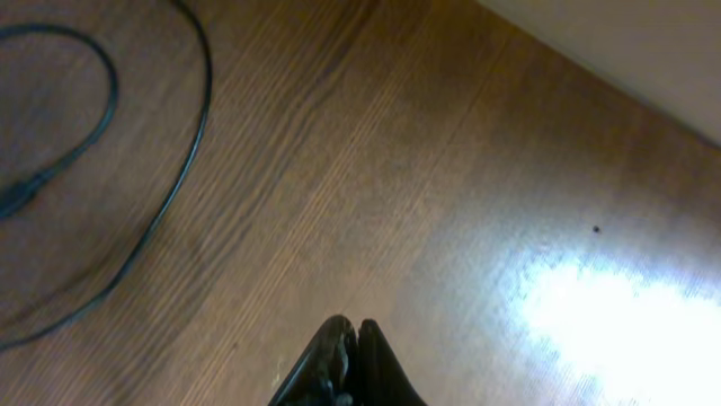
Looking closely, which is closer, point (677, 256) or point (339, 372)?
point (339, 372)

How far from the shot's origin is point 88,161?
0.749 feet

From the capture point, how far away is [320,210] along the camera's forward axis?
232 mm

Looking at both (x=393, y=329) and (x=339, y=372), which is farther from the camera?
(x=393, y=329)

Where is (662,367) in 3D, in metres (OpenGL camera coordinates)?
(0.200, -0.108, -0.237)

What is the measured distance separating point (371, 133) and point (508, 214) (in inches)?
4.09

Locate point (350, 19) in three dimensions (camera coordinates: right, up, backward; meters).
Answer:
(-0.004, 0.121, -0.241)

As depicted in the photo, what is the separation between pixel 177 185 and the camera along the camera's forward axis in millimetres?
229

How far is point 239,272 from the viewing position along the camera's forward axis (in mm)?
227

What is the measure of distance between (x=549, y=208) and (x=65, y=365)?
0.32 metres

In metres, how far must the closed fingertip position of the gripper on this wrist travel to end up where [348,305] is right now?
0.14

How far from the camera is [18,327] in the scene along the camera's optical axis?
0.22 metres

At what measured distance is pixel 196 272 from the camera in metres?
0.23

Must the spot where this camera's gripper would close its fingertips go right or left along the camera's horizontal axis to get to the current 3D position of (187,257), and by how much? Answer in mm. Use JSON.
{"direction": "left", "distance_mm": 105}

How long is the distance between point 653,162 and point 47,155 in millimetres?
395

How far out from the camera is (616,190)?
24.2cm

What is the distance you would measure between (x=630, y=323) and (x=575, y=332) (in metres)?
0.04

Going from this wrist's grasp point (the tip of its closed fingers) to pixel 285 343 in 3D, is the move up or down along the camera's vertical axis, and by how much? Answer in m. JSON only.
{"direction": "down", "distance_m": 0.052}

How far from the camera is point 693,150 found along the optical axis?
0.809ft

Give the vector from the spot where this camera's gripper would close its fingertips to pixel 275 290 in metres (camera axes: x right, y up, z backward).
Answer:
(-0.051, -0.020, -0.133)

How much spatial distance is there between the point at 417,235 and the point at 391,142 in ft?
0.20

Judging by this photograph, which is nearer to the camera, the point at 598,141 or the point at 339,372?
the point at 339,372

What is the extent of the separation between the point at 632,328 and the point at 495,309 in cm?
9.3

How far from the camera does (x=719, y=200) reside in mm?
245

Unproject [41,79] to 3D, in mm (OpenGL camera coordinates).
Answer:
(-201, 78, -231)
